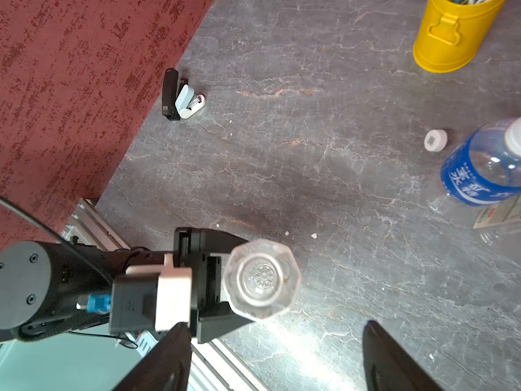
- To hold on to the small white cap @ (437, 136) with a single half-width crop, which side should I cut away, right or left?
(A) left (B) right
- (A) left
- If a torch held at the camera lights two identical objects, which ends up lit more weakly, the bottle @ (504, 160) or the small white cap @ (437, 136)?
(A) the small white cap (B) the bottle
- (A) the small white cap
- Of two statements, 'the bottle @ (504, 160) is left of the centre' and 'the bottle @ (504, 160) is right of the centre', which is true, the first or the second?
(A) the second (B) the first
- (A) the second
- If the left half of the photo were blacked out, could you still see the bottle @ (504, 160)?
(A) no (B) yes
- (B) yes
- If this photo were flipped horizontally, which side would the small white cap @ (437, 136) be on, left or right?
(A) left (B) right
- (A) left
